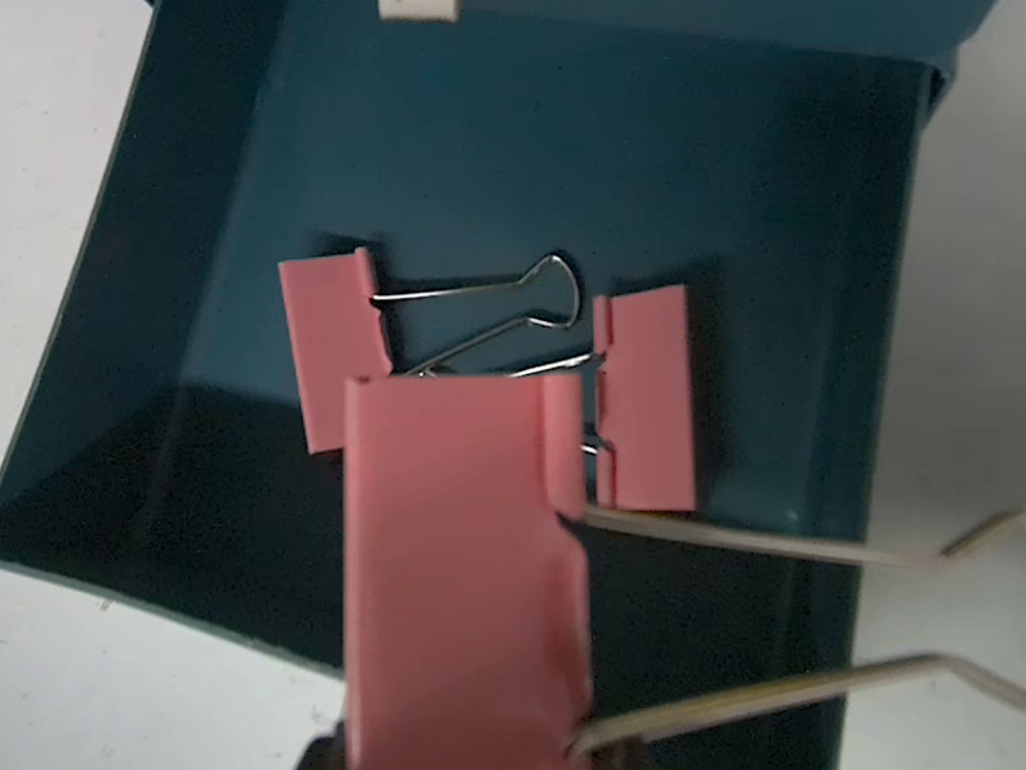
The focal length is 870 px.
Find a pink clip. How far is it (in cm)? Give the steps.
Pixel: (465, 579)
Opposite edges: (346, 667), (589, 663)
Apparent size = sqrt((589 - 346)^2 + (667 - 663)^2) = 243 px
Real size: about 2.5 cm
Depth = focal length * real size / apparent size = 870 * 2.5 / 243 = 9.0 cm
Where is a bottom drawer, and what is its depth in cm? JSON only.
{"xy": [474, 145], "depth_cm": 25.6}
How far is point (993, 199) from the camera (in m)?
0.227
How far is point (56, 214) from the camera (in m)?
0.289
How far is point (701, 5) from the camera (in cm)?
15.9
